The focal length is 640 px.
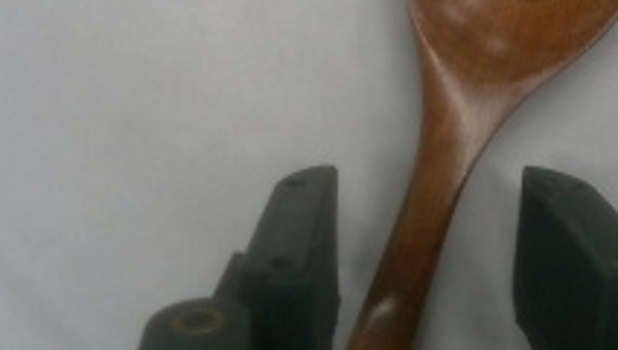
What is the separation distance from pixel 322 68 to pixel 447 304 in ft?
0.16

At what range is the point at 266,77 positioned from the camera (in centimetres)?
12.1

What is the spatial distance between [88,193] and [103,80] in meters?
0.02

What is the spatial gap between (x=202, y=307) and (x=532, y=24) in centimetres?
6.8

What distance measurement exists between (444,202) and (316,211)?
2.9cm

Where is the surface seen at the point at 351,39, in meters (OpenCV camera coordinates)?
(0.008, -0.025, 0.118)

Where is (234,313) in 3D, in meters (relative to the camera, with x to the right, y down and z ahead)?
(-0.008, 0.015, 0.068)

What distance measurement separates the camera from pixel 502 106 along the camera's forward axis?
0.333 ft

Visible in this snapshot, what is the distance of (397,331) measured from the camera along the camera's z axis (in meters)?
0.10

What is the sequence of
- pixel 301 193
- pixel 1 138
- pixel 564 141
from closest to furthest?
pixel 301 193 → pixel 564 141 → pixel 1 138

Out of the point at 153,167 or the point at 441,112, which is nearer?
the point at 441,112

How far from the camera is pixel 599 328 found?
0.217 ft

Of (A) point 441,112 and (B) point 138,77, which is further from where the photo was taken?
(B) point 138,77

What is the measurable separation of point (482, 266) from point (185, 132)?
6.1 cm

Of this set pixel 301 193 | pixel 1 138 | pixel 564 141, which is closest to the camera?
pixel 301 193

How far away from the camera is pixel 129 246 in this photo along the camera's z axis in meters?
0.13

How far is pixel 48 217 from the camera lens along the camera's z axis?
129 mm

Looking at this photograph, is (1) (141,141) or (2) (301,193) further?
(1) (141,141)

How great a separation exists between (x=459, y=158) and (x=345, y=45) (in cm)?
3.2

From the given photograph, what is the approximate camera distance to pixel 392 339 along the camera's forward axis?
0.10 meters

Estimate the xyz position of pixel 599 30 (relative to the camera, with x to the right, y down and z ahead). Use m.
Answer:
(0.047, -0.024, 0.099)

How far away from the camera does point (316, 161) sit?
11.9 cm

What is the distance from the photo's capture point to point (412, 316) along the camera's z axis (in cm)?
10.4
